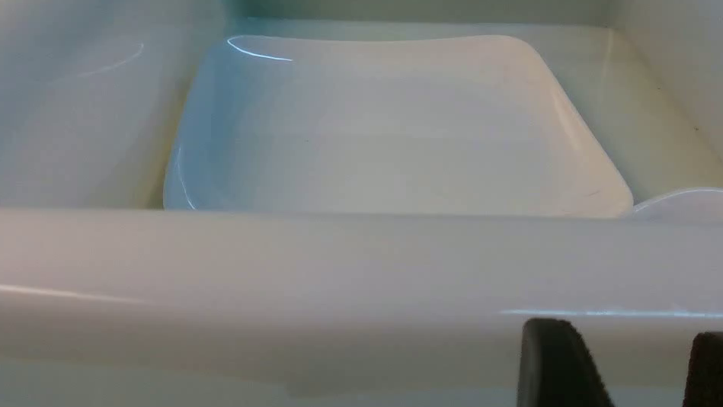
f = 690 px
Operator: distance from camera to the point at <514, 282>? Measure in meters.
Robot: Approximately 0.122 m.
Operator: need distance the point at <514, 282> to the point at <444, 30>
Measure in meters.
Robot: It comes to 0.438 m.
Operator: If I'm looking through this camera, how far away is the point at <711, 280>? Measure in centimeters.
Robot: Close to 12.3 cm.
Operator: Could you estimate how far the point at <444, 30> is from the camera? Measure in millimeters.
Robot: 532 mm or so.
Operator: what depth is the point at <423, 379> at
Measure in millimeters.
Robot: Estimated at 126 mm.
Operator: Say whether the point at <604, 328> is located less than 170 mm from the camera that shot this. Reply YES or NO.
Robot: YES
